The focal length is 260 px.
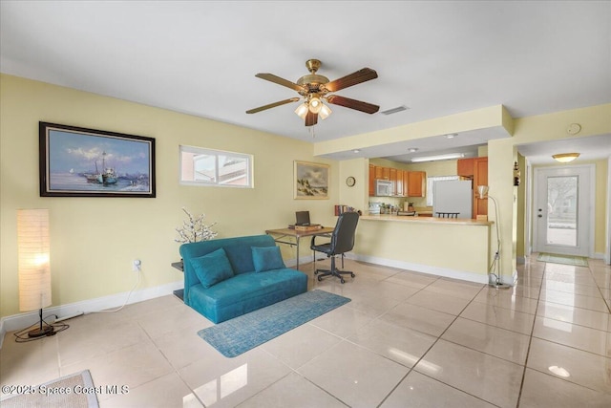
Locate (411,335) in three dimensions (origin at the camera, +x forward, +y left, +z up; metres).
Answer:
(2.53, -1.02, -1.26)

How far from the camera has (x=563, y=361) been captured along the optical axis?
6.94 ft

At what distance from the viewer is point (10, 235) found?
2629 millimetres

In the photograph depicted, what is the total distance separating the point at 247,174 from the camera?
182 inches

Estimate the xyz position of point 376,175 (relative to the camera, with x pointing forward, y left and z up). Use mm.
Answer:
(6578, -1776, 715)

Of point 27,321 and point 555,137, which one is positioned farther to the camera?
point 555,137

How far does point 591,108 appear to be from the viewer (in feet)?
11.1

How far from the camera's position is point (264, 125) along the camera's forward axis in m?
4.39

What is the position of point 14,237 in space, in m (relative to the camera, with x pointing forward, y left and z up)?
(2.65, 2.93, -0.34)

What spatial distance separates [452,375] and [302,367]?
3.68 feet

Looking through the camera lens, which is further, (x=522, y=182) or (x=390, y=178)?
(x=390, y=178)

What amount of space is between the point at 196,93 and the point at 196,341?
265 cm

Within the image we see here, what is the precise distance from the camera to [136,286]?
3.40 m

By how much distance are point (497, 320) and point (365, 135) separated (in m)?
3.38

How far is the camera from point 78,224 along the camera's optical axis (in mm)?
3006

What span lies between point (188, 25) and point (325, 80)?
111cm

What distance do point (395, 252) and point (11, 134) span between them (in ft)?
18.4

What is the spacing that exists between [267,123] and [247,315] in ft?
9.44

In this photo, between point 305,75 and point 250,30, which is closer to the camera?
point 250,30

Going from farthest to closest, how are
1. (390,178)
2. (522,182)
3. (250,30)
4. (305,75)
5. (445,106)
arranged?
(390,178), (522,182), (445,106), (305,75), (250,30)

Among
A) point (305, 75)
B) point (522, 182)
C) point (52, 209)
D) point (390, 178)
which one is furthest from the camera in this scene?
point (390, 178)

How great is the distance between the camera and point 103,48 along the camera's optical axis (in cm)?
215

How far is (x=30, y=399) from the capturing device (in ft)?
5.68
